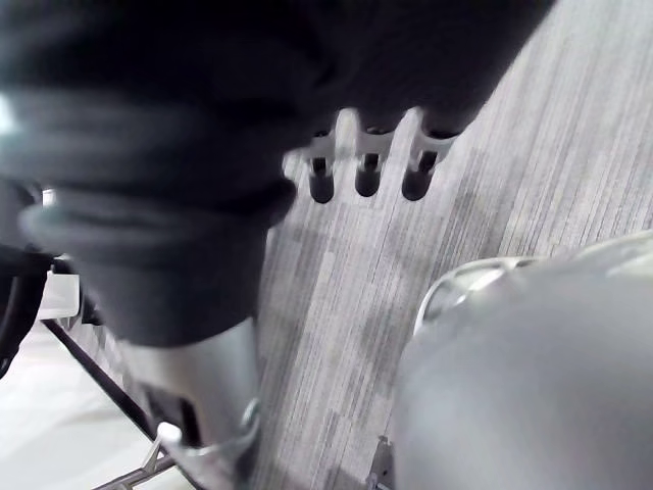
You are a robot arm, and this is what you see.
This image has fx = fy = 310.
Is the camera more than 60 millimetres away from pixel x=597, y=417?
yep

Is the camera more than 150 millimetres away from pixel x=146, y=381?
nope

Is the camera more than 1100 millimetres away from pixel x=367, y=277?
nope

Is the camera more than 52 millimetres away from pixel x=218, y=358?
yep

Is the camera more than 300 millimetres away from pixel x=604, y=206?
yep

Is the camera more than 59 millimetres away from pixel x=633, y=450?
yep

